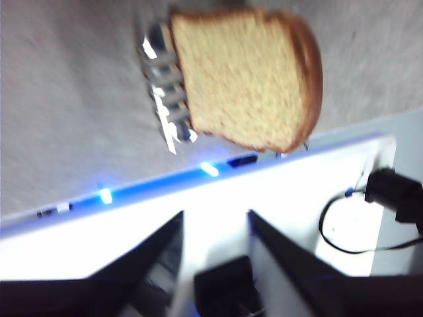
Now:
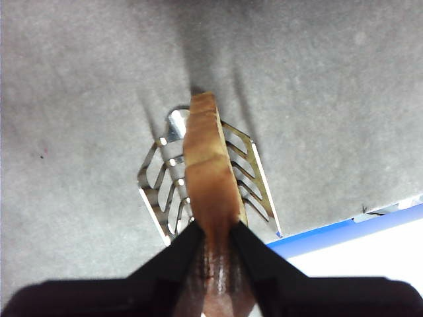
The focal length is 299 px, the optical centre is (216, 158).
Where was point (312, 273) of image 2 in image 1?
[240, 192]
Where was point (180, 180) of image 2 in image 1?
[153, 89]
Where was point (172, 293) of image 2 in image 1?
on the gripper
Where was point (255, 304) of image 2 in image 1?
on the gripper
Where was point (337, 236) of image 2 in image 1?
[261, 160]
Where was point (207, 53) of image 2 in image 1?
out of view
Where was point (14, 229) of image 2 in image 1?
out of view
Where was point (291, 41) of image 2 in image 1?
out of view
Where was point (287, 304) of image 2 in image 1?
on the gripper
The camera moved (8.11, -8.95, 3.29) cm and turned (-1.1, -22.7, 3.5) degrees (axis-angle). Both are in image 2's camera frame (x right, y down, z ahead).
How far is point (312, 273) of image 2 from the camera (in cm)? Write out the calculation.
Same point in image 1: (240, 192)
Lens distortion: small
Corrected for the turn = (240, 192) rotated by (1.1, 22.7, -3.5) degrees = (372, 184)
Parallax in y = 184 - 273 = -89 px
Pixels from centre = 184 - 158 = 26 px
Depth = (focal length * move down - pixels from centre * move ahead) / parallax = (299 * (-8.95) - 26 * 3.29) / (-89) = (-2676.05 - 85.54) / (-89) = -2761.59 / (-89) = 31.0 cm
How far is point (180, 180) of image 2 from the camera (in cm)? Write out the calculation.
Same point in image 1: (153, 89)
Lens distortion: small
Corrected for the turn = (153, 89) rotated by (1.1, 22.7, -3.5) degrees = (269, 84)
Parallax in y = 84 - 180 = -96 px
Pixels from centre = 84 - 158 = -74 px
Depth = (focal length * move down - pixels from centre * move ahead) / parallax = (299 * (-8.95) - (-74) * 3.29) / (-96) = (-2676.05 - (-243.46)) / (-96) = -2432.59 / (-96) = 25.3 cm
